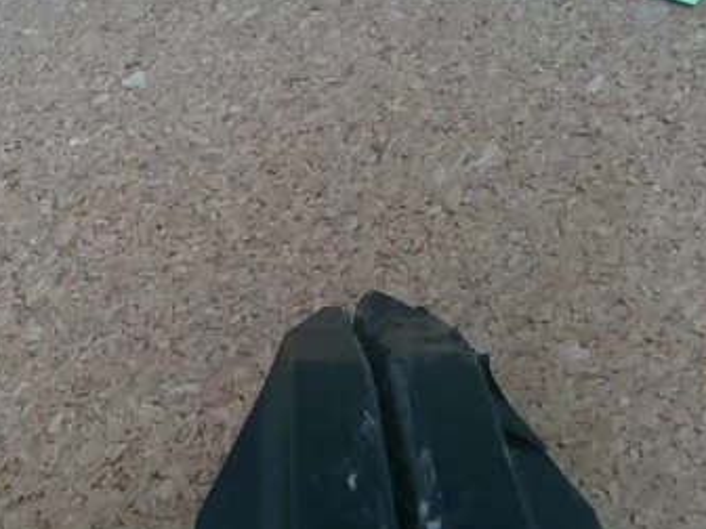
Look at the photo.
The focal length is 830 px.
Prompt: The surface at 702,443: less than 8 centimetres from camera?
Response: No

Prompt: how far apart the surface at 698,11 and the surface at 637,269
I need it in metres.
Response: Just about 0.063 metres.

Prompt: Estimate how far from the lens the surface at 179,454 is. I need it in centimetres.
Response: Roughly 9.8 centimetres from the viewpoint.

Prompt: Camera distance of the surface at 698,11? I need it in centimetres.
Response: Approximately 15.1 centimetres.

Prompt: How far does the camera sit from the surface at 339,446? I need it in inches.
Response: Close to 2.6 inches.

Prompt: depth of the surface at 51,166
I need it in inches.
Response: Estimated at 5.0 inches.

